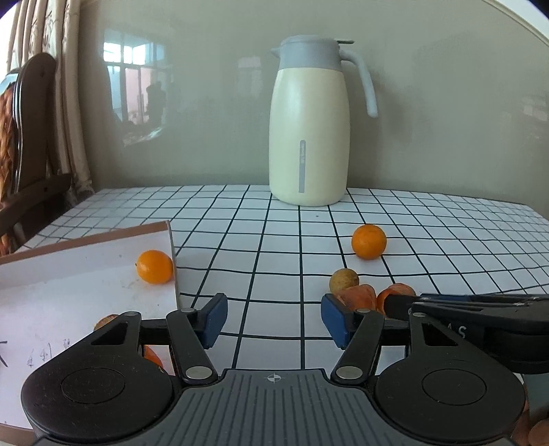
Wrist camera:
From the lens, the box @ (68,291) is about 20.3 centimetres away.
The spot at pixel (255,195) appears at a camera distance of 44.1 centimetres.
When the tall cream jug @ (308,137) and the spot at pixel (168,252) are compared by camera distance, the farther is the tall cream jug @ (308,137).
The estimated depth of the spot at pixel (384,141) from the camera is 46.1 centimetres.
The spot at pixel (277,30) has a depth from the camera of 37.5 centimetres.
